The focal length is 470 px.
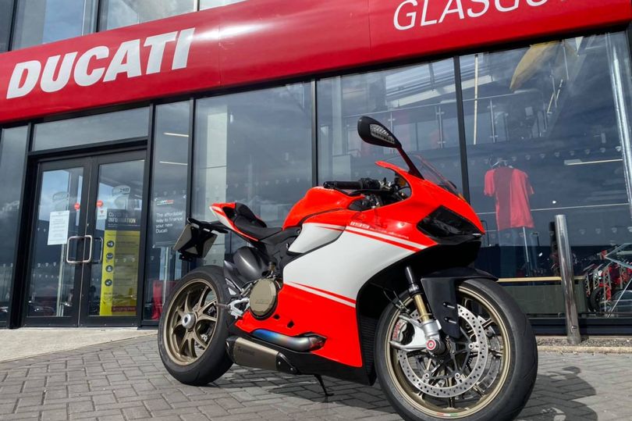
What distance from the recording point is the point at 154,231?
22.8 ft

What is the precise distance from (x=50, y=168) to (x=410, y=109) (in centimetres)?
603

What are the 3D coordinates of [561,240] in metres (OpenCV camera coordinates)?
(2.62, 0.32, 4.98)

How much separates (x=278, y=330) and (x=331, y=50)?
455 cm

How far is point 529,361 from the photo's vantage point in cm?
203

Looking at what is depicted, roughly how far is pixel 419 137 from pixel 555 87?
184cm

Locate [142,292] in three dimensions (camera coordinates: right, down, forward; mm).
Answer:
(-2485, 1173, 6691)

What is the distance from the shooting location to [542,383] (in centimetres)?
330

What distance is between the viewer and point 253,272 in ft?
10.7

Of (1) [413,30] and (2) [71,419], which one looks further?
(1) [413,30]

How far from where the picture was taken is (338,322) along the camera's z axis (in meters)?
2.53

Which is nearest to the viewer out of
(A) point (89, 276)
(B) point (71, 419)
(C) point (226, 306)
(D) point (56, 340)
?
(B) point (71, 419)

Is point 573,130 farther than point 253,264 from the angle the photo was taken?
Yes

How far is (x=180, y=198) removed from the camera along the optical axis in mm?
6930

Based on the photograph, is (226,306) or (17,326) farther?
(17,326)

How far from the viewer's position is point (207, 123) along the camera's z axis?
713 centimetres

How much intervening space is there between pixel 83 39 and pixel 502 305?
780 centimetres

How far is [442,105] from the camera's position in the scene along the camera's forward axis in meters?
6.23

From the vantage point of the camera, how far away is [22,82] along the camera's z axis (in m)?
7.78

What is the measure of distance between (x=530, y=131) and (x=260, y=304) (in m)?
4.68

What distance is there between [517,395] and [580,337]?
11.6ft

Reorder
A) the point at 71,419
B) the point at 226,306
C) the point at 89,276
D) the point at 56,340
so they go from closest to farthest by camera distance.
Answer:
1. the point at 71,419
2. the point at 226,306
3. the point at 56,340
4. the point at 89,276

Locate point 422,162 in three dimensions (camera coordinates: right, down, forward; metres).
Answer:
(0.63, -0.29, 2.76)
